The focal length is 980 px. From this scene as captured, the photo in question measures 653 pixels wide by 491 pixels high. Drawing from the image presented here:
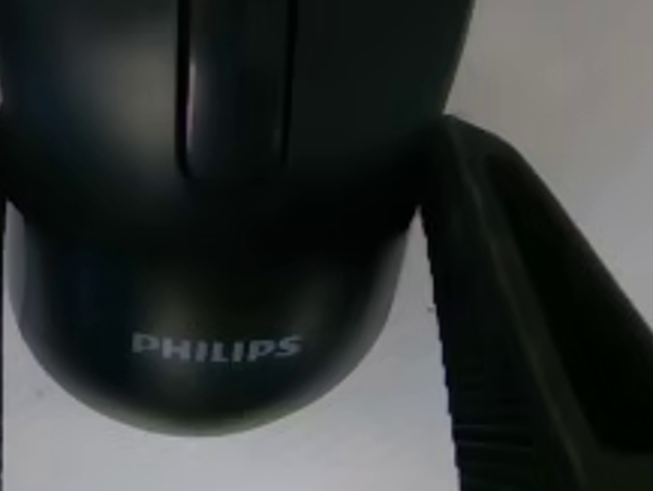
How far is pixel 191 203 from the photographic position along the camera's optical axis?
0.104 m

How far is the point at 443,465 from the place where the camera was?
0.210 m

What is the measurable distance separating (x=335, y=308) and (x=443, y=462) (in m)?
0.100

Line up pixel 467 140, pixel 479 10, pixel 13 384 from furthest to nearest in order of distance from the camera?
pixel 13 384
pixel 479 10
pixel 467 140

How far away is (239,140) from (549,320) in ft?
0.116

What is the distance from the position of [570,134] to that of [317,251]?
73mm

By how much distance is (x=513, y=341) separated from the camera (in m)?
0.093

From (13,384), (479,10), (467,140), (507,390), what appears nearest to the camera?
(507,390)

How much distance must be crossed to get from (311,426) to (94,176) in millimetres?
106

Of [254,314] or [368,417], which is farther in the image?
[368,417]

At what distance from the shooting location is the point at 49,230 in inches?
4.32

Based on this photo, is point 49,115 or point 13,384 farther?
point 13,384

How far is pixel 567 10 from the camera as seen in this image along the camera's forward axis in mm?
158

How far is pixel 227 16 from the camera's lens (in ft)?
0.317

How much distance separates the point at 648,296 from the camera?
0.632 ft

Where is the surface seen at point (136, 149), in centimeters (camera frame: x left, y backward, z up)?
(2.0, -10.1, 1.0)

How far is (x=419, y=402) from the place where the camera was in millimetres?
199

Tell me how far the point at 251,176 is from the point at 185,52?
1.5 cm

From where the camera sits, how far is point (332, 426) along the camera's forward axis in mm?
199

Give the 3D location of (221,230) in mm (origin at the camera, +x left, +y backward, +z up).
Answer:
(12, -107, 2)

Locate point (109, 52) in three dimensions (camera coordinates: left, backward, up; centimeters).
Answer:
(2.2, -9.8, 2.0)

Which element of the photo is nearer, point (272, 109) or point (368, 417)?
point (272, 109)

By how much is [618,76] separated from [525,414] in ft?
0.299
